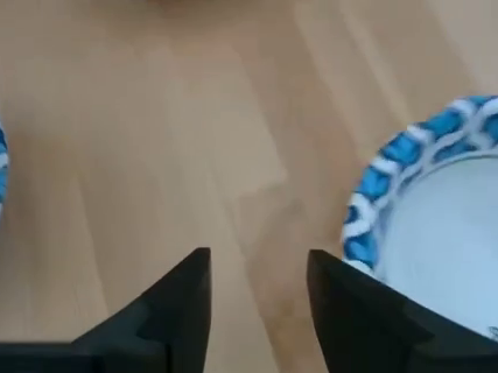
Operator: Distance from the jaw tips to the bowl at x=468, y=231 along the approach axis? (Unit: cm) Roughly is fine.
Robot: roughly 11 centimeters
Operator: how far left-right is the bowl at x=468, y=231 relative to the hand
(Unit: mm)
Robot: right by 140 millimeters
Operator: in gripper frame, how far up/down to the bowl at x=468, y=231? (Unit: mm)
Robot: down by 36 millimeters
